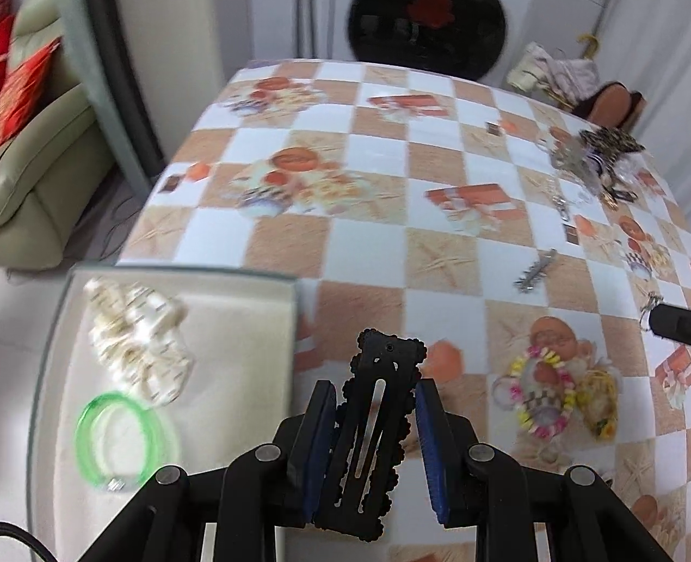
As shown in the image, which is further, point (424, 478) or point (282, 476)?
point (424, 478)

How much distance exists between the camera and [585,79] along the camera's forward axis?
0.655 m

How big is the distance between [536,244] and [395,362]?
24.7 cm

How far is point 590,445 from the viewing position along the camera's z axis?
195 mm

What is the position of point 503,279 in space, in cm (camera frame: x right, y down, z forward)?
(13.7, -0.3, 26.9)

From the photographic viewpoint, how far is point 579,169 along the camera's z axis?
346 millimetres

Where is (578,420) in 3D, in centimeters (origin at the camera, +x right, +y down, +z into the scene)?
(18.7, 11.1, 20.6)

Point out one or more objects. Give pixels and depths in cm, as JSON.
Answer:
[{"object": "black hair clip", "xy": [367, 438], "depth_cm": 11.2}, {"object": "tray", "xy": [241, 280], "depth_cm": 23.1}, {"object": "desk", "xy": [399, 191], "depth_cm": 31.3}]

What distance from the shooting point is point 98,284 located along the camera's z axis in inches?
7.37

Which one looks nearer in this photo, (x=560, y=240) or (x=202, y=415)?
(x=202, y=415)

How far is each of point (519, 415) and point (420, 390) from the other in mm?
161

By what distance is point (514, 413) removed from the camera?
0.212 metres

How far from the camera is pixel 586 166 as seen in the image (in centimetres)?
33.4

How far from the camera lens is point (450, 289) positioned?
0.262 metres

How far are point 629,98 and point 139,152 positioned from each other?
1.385 metres

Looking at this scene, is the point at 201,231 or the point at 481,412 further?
the point at 201,231

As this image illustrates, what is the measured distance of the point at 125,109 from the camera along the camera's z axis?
712 mm

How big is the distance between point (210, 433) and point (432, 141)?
0.362 m
